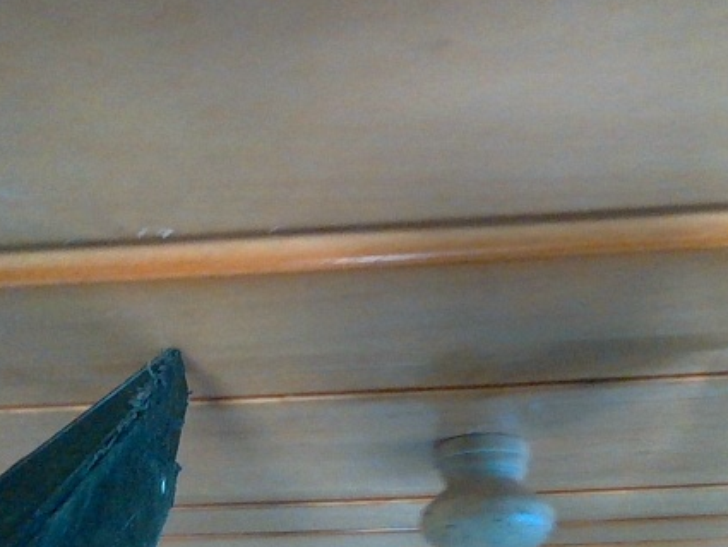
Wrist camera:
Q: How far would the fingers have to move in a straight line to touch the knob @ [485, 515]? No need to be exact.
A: Looks like 5cm.
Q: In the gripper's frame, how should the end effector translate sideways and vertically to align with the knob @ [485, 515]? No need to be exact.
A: It's 1cm right and 5cm down.
